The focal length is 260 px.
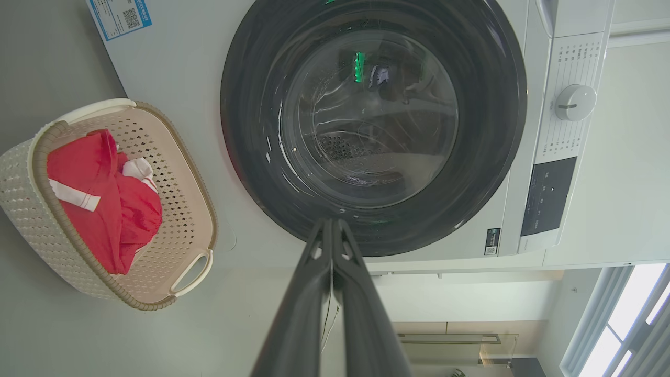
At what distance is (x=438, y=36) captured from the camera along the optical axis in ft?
1.102

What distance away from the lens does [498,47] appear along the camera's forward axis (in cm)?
31.1

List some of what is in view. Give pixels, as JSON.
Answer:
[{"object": "basket", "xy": [21, 178]}, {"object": "door", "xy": [502, 104]}]

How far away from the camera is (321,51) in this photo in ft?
1.250

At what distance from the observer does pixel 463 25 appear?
312 millimetres

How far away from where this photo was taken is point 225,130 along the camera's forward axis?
41.9 cm

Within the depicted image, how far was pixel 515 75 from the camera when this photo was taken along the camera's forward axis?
0.325m
